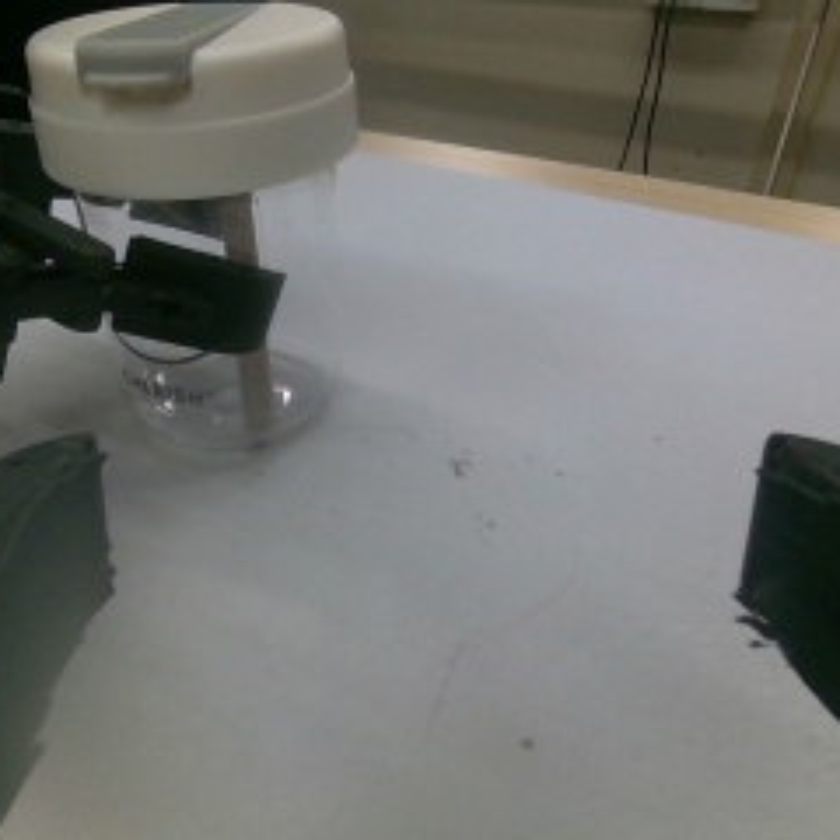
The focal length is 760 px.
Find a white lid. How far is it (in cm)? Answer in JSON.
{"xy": [194, 96], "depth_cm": 16.2}
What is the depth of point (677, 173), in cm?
140.1
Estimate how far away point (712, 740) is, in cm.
15.7
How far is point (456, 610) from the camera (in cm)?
18.5
